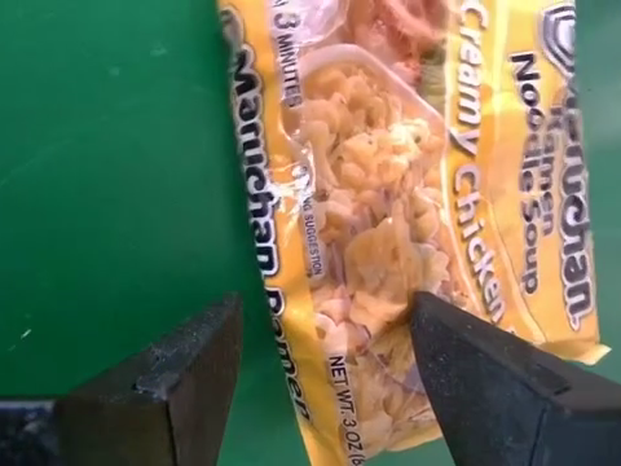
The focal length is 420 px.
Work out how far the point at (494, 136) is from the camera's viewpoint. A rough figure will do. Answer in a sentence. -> That's 0.11 m.
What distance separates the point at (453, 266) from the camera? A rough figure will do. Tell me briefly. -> Estimated at 0.11 m.
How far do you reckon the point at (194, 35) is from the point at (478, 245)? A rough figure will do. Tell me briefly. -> About 0.09 m, straight-line.
